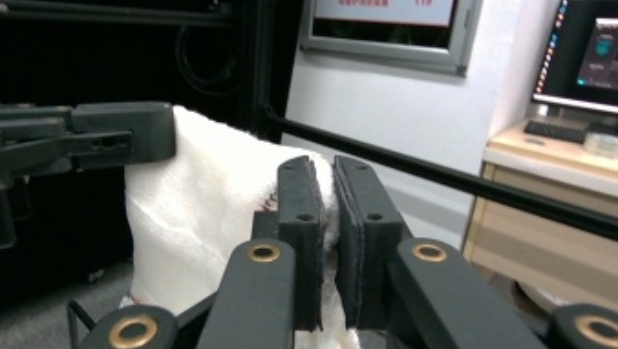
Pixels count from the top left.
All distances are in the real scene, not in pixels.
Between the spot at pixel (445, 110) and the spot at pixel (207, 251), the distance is 1195 mm.
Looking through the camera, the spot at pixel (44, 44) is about 975 mm away.
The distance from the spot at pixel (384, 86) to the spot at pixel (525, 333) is 1358 mm.
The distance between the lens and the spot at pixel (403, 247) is 73 mm.
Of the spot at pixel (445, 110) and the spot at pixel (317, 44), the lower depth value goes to the spot at pixel (445, 110).
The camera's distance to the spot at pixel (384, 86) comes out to 1354 mm.
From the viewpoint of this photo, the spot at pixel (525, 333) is 53 mm away.
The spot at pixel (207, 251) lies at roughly 172 mm from the camera.
